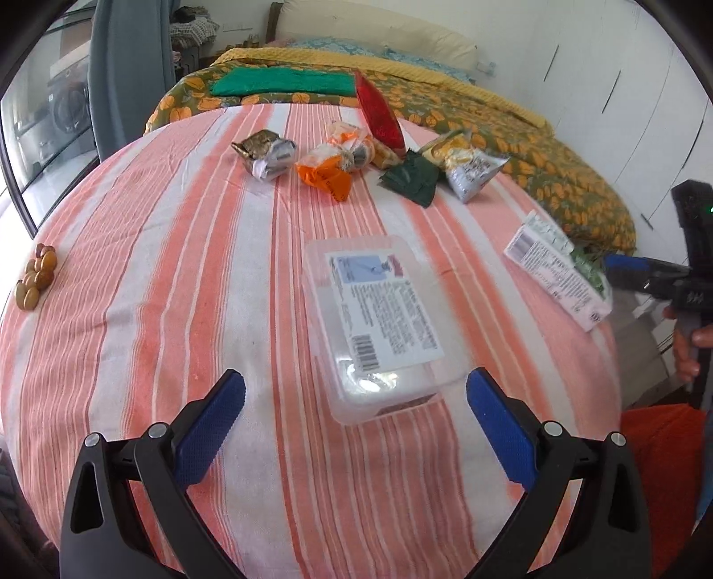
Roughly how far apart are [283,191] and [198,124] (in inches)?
9.73

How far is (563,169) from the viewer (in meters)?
0.614

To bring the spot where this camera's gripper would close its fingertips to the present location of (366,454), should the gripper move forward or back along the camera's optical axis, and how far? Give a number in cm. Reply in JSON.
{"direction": "back", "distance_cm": 2.0}

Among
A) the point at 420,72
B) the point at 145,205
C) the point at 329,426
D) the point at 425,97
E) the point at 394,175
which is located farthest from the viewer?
the point at 420,72

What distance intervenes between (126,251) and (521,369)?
0.291 metres

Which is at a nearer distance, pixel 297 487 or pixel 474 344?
pixel 297 487

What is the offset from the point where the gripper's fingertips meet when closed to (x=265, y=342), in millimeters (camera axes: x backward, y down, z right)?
(-4, -12, -46)

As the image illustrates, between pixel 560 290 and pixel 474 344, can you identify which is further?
pixel 560 290

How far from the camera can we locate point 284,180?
0.742ft

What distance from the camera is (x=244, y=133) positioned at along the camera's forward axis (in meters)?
0.282

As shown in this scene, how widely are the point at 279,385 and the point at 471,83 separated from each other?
2.720 meters

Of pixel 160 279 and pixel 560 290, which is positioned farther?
pixel 560 290

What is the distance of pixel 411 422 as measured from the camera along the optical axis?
12.3cm

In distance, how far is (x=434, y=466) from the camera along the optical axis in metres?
0.111

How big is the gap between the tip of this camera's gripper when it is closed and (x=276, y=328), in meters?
0.047

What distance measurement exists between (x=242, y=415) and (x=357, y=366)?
0.196 ft

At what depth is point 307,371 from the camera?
0.427 ft

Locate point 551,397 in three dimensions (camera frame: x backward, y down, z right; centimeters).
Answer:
(-14.4, 6.9, 13.6)

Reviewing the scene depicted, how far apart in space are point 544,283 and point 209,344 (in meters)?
0.268

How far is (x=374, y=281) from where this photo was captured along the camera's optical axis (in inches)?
5.11

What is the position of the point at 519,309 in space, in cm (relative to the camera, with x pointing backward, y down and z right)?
(-18.8, 0.9, 12.9)

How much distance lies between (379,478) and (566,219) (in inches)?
32.08

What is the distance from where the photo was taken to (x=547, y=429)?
6.2 cm

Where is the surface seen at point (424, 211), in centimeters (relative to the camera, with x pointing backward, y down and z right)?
(-23.8, -8.0, 6.3)

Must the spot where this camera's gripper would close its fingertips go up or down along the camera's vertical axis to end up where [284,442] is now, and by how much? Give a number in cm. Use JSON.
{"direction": "down", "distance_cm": 2.9}

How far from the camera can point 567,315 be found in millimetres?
200

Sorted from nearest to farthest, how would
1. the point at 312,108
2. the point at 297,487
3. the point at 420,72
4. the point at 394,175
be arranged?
1. the point at 297,487
2. the point at 394,175
3. the point at 312,108
4. the point at 420,72
